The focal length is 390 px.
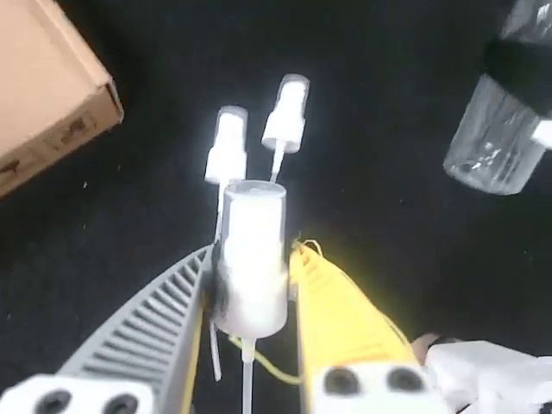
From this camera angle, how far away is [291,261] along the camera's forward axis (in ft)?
0.418

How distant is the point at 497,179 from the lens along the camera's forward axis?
0.215m

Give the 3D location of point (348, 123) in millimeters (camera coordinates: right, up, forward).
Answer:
(59, 56, 280)

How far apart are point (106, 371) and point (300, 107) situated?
0.706 ft

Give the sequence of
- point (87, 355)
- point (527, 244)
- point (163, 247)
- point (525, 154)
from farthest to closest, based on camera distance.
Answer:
point (527, 244), point (163, 247), point (525, 154), point (87, 355)

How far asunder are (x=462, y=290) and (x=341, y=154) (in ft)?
0.418

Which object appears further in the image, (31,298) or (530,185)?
(530,185)

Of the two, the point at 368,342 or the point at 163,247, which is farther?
the point at 163,247

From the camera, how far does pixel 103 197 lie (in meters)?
0.238

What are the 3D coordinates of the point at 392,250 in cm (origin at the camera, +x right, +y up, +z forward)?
(8.7, -3.4, 26.9)

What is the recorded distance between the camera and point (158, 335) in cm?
9.0

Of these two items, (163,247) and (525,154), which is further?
(163,247)

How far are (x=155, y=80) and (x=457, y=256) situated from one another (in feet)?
0.789

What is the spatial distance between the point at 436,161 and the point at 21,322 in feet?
0.947

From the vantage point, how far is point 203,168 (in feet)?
0.830

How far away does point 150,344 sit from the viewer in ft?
0.287

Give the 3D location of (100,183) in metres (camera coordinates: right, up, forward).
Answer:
(-0.101, 0.011, 0.239)

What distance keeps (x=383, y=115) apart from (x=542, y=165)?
5.43 inches

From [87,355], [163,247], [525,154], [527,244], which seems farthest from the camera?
[527,244]

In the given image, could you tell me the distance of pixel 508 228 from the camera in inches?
11.46

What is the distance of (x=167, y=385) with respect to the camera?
78mm

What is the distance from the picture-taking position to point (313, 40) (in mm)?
285

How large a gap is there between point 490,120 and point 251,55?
0.514ft
